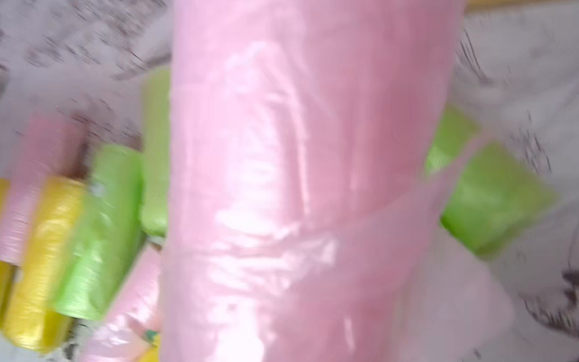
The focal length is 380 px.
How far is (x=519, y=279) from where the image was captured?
24.1cm

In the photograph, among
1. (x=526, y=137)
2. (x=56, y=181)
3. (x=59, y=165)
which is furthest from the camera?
(x=59, y=165)

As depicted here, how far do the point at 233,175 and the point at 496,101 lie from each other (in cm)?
27.7

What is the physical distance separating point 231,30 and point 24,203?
0.358 m

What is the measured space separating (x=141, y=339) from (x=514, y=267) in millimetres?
244

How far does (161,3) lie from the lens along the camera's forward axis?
417 mm

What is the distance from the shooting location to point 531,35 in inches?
11.45

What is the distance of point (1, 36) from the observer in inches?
19.45

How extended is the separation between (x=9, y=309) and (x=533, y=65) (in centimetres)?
43.0

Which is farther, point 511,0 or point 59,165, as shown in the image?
point 59,165

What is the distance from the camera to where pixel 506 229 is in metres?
0.211

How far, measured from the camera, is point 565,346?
22.4 cm

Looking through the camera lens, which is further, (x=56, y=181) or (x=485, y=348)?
(x=56, y=181)

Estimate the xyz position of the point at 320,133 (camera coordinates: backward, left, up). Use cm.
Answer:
(-5.1, -0.4, 0.5)

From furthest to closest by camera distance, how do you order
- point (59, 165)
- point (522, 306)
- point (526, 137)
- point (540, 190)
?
point (59, 165), point (526, 137), point (522, 306), point (540, 190)

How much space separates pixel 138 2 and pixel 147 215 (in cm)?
26.3

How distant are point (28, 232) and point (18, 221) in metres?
0.014

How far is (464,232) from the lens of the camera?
221mm

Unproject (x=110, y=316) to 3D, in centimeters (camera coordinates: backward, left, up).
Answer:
(-25.5, 12.8, -9.0)

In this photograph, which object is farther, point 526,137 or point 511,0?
point 511,0

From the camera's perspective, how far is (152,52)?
398mm

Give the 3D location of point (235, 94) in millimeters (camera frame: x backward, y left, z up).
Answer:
(-53, 8, 11)

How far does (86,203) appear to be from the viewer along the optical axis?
29.2 centimetres
